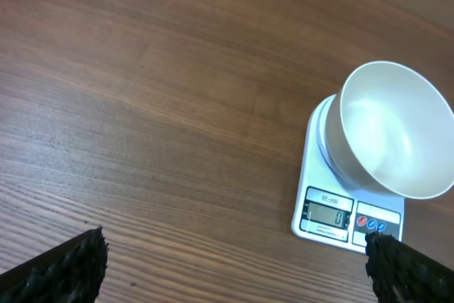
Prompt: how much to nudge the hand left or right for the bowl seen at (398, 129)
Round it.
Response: 9 inches right, approximately.

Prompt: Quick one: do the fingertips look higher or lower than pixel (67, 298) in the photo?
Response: The fingertips are higher in the photo.

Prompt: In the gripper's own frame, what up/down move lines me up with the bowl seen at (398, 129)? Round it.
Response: Move 3 inches down.

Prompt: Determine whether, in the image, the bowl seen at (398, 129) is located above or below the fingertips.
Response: The bowl seen at (398, 129) appears above the fingertips in the image.

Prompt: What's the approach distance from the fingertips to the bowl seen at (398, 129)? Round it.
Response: 11 inches.

